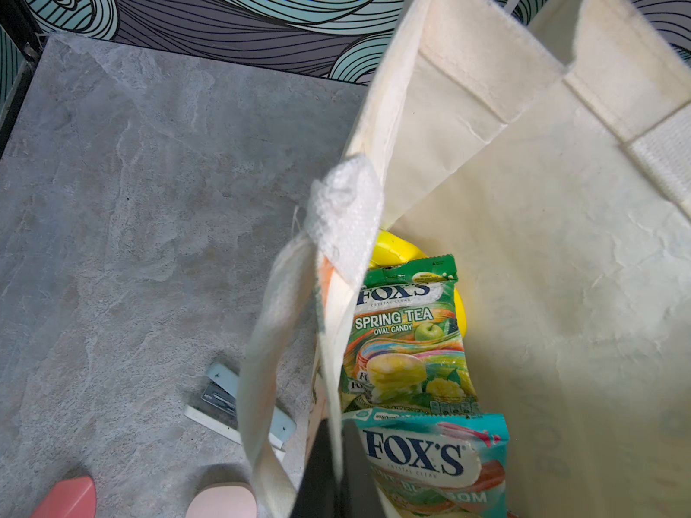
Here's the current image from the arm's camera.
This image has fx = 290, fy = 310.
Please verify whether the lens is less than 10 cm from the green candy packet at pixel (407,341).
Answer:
no
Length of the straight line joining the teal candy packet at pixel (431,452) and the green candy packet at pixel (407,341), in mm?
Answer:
81 mm
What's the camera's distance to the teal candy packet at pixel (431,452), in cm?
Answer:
20.5 cm
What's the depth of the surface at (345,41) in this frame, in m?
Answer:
0.489 m
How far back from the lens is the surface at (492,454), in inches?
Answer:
7.7 in
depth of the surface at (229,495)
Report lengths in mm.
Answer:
251 mm
